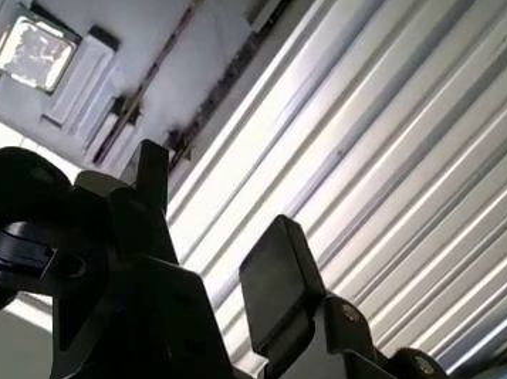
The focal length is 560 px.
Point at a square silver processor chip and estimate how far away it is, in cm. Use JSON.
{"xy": [34, 54], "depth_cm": 29.3}
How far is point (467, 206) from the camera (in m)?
0.348
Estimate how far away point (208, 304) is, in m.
0.092
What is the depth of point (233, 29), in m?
0.293
